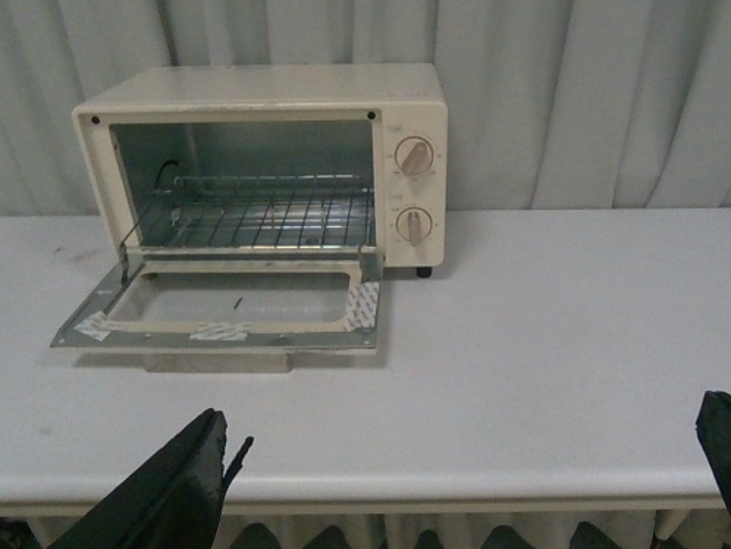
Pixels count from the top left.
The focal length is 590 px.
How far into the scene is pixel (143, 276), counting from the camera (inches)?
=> 24.5 in.
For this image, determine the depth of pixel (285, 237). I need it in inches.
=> 26.3 in.
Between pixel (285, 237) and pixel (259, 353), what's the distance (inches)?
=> 7.5 in.
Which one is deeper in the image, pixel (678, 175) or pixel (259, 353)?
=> Pixel (678, 175).
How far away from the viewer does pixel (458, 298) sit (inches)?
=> 25.2 in.
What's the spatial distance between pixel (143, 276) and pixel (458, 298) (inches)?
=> 13.2 in.
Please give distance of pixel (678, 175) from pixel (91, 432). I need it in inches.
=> 28.9 in.
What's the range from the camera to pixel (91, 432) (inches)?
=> 18.7 in.
